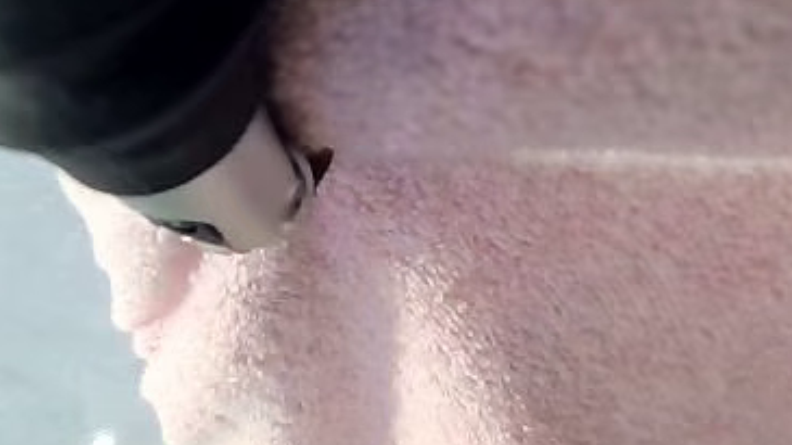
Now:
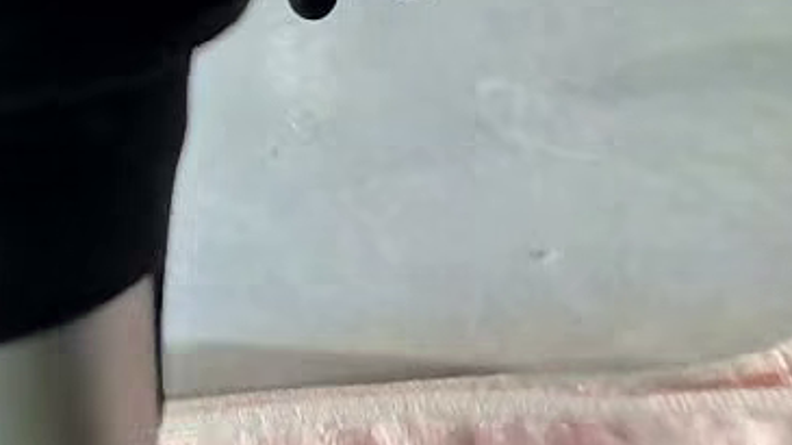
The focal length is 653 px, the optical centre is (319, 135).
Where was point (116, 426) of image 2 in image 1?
on the gripper
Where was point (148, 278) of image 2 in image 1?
on the gripper
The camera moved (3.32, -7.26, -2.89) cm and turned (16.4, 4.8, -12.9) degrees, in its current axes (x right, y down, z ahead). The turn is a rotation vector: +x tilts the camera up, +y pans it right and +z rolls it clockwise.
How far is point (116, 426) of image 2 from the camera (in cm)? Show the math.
Same point in image 1: it moves with the camera, so can't triangulate
Depth ≈ 7.0 cm
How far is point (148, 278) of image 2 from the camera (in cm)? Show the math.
Same point in image 1: it moves with the camera, so can't triangulate
Depth ≈ 7.0 cm
